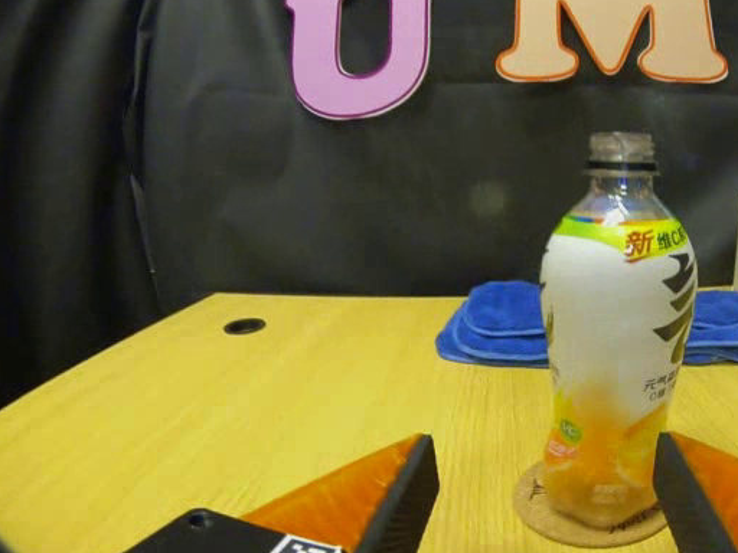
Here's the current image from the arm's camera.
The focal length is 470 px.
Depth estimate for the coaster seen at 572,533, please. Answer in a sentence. The estimated depth of the coaster seen at 572,533 from the camera is 6.8 in.
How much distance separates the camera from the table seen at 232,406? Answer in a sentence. The camera sees the table seen at 232,406 at a depth of 14.4 in.
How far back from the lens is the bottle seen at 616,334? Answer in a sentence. In this image, the depth of the bottle seen at 616,334 is roughly 5.1 in.
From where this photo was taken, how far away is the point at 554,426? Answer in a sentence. The camera is separated from the point at 554,426 by 6.8 in.
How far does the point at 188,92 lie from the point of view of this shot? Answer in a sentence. In this image, the depth of the point at 188,92 is roughly 27.0 in.
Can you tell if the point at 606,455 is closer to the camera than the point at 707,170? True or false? true
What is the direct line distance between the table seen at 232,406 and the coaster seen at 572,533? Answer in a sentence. In the real scene, the table seen at 232,406 and the coaster seen at 572,533 are separated by 11.1 in, point to point.
